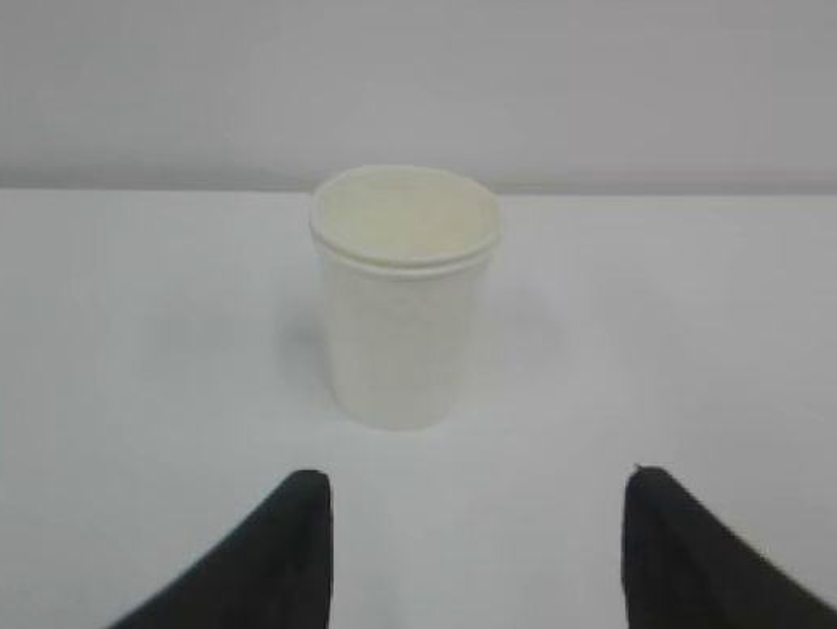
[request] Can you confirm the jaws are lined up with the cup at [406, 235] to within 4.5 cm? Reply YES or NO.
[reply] YES
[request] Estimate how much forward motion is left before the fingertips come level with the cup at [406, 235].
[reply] ~0.194 m
